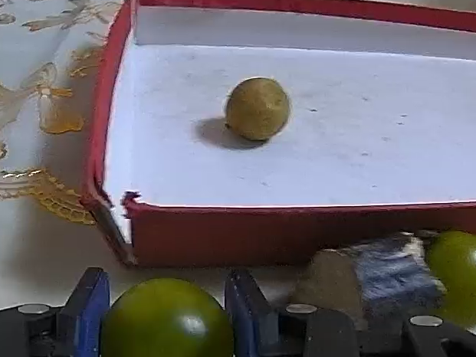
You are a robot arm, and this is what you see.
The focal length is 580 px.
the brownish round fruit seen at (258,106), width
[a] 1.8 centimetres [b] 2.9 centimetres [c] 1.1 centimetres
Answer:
b
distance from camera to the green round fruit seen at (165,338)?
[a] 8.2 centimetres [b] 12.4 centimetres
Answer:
b
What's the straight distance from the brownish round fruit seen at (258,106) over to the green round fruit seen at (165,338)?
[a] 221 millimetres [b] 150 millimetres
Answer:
b
